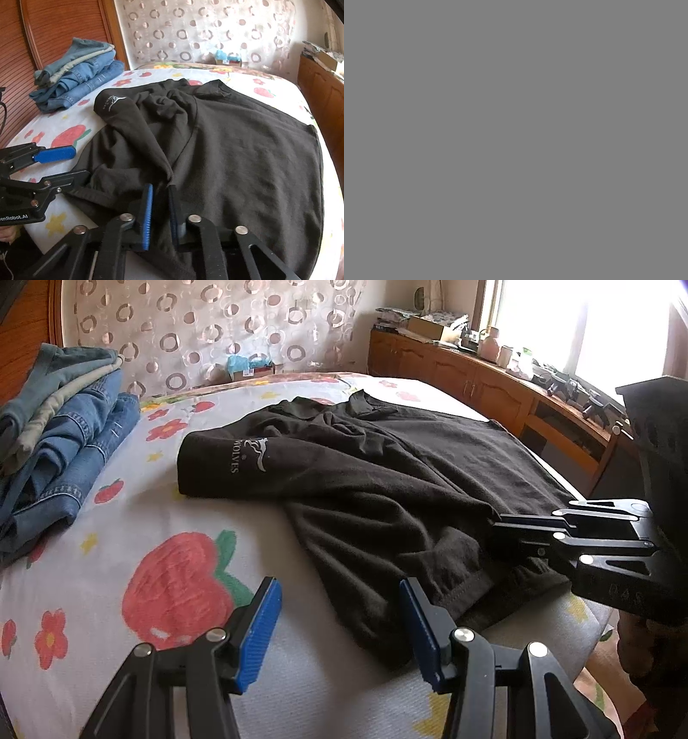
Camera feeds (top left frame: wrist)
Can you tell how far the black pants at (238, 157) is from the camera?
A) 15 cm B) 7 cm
A)

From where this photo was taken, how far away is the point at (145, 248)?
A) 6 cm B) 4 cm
A)

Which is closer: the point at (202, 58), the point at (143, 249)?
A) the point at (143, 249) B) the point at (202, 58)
A)

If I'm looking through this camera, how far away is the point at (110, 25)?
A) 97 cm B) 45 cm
A)

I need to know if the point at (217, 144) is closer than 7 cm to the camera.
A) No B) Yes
A)

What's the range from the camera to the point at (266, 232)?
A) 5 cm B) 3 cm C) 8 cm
C)

